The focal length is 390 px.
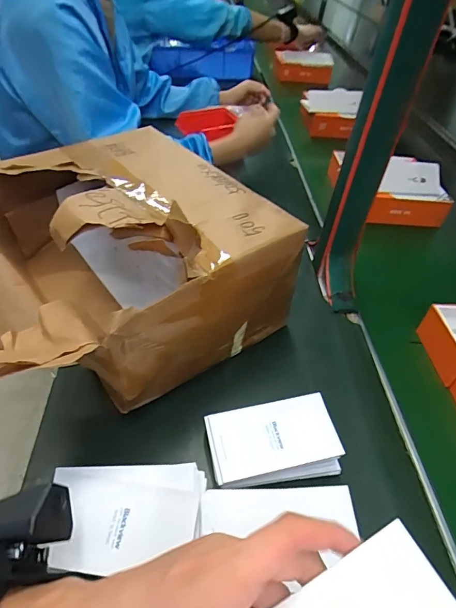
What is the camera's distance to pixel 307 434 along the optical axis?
38.8 centimetres

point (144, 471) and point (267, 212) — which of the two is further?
point (267, 212)

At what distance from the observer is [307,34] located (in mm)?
1304

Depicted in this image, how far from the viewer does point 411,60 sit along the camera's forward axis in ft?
1.336

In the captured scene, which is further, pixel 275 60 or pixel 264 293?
pixel 275 60

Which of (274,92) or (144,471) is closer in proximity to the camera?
(144,471)

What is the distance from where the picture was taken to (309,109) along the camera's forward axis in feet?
3.287

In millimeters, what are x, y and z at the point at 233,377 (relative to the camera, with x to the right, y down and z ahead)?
(7, 91, 486)

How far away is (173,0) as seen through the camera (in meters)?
1.118

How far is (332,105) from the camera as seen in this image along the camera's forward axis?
100.0cm

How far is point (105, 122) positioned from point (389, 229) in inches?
22.20

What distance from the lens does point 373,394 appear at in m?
0.470

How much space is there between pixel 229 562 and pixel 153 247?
10.26 inches

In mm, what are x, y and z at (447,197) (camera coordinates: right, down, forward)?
(409, -199, 732)

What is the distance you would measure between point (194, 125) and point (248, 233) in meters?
0.652

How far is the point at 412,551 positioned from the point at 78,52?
2.413 feet

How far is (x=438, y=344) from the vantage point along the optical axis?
505mm

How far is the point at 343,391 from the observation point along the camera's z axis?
1.611 feet

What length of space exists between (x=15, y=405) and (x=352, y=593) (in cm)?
124.8

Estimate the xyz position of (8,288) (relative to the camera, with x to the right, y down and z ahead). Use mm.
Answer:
(-263, -19, 470)

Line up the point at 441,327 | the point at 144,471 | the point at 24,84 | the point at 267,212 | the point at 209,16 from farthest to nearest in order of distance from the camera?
the point at 209,16
the point at 24,84
the point at 441,327
the point at 267,212
the point at 144,471

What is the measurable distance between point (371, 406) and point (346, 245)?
22.7 cm

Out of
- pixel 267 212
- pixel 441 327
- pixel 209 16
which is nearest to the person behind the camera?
pixel 267 212
